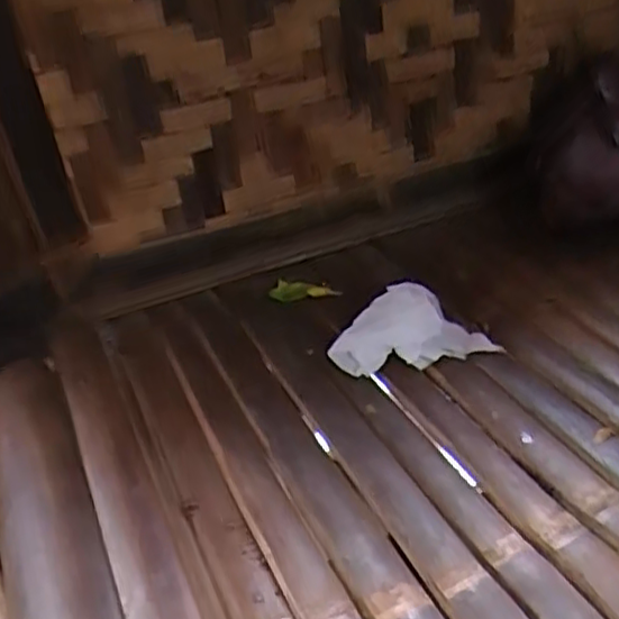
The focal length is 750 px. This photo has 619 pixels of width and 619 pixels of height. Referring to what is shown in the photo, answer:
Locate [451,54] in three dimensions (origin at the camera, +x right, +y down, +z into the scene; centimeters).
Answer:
(12.7, -22.9, 66.4)

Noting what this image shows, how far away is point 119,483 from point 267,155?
306 millimetres

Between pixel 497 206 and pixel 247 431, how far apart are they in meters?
0.37

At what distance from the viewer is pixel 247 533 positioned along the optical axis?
15.69 inches

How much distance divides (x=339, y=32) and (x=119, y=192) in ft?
0.71

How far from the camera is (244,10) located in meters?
0.55

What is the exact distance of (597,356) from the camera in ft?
1.63

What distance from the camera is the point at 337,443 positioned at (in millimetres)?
457

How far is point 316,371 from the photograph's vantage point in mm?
516

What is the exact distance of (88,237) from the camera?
22.94 inches

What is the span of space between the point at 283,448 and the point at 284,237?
9.99 inches

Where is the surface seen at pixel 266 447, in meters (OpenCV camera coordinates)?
(-0.025, 0.082, 0.445)

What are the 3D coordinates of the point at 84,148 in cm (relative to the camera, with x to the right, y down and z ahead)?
(-16.7, -11.9, 55.4)

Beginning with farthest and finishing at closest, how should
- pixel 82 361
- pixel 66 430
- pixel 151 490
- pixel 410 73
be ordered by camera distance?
pixel 410 73
pixel 82 361
pixel 66 430
pixel 151 490

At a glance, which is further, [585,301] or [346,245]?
[346,245]

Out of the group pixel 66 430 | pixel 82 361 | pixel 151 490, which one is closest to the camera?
pixel 151 490

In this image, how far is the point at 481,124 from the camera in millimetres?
709

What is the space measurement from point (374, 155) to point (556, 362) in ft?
0.89

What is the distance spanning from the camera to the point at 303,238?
25.91 inches

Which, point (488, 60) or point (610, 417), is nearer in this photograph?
point (610, 417)

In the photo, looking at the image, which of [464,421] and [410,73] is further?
[410,73]

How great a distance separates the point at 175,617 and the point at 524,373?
0.26m

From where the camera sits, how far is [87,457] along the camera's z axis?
44.7 centimetres
